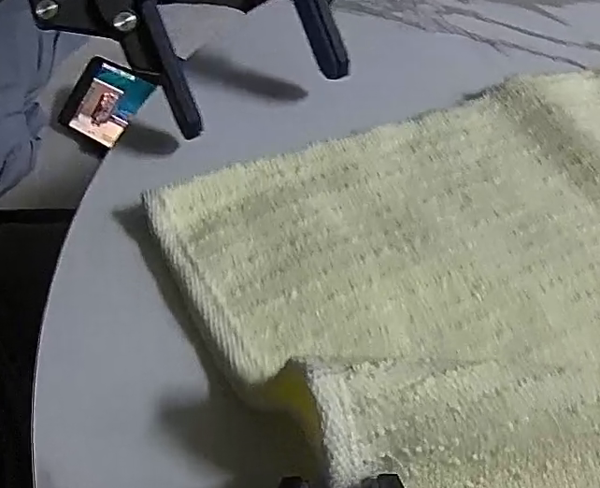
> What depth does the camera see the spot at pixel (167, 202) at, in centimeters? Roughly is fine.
24 cm
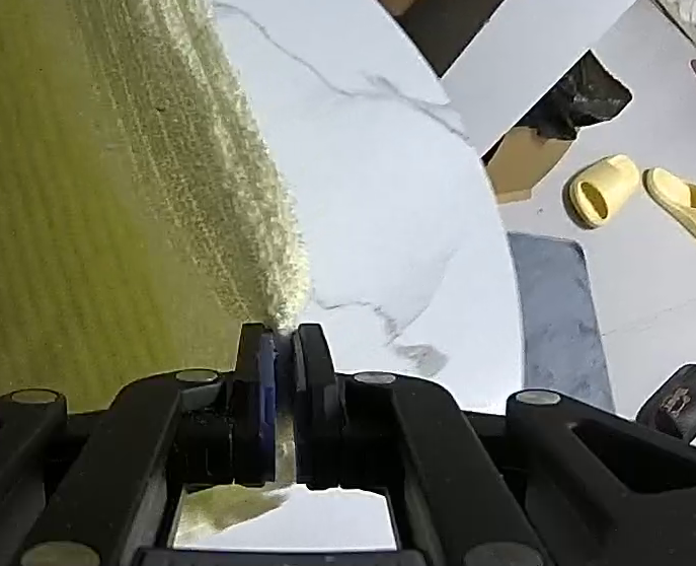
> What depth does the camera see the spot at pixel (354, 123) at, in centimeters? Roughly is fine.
41 cm
